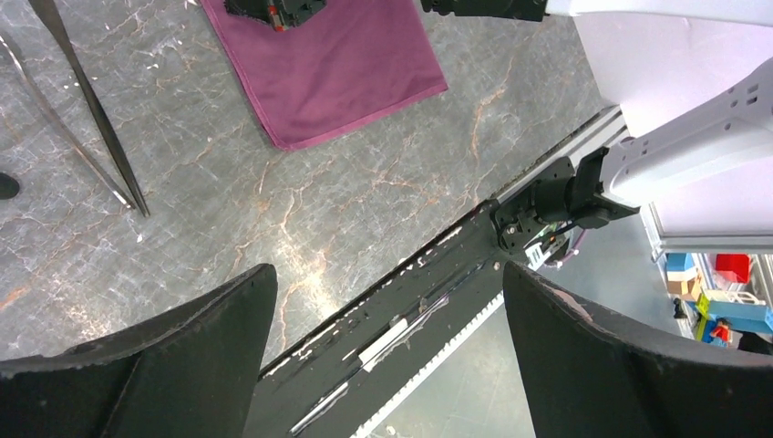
remaining gripper advance to the cloth at [331, 73]? Give it in centimeters. Round it. Spell it out.
=> thirty-two centimetres
what sideways move puts the gripper in line with the cloth at [331, 73]? Give it in centimeters. Round it. Spell it out.
=> left: six centimetres
